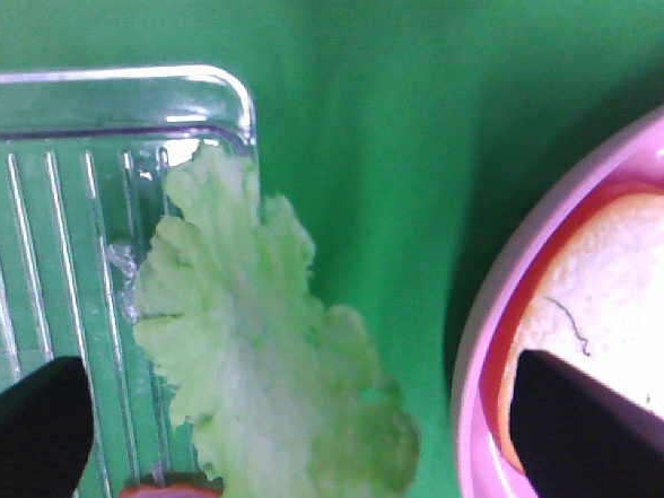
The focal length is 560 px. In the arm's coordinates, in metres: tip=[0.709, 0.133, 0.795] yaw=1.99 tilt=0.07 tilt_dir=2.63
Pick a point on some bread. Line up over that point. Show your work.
Bread: at (594, 307)
Where the gripper would land: (300, 392)
Offset right in the picture ≈ 0.088 m
Offset up in the picture ≈ 0.001 m
Picture right, in the arm's axes = (cos(yaw), sin(yaw)) = (cos(1.99), sin(1.99)) = (-0.407, 0.913)
Picture up, in the arm's axes = (-sin(yaw), cos(yaw)) = (-0.913, -0.407)
Move = offset right · picture right + offset up · picture up = 0.088 · (-0.407, 0.913) + 0.001 · (-0.913, -0.407) = (-0.037, 0.080) m
Target = tip + move = (0.709, 0.133) + (-0.037, 0.080) = (0.672, 0.213) m
Length of the move = √((-0.037)² + 0.080²) = 0.088 m
Lined up before the move (within 0.02 m)? 0.088 ≥ 0.02, so no
